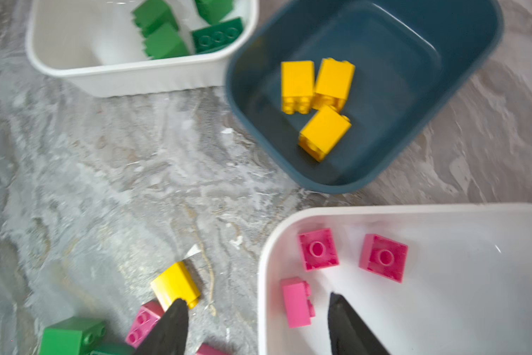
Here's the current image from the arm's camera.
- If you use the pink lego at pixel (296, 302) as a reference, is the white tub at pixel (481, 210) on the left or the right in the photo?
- Right
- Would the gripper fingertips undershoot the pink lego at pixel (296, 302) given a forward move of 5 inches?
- No
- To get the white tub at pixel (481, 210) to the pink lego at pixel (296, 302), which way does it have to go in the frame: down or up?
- Down
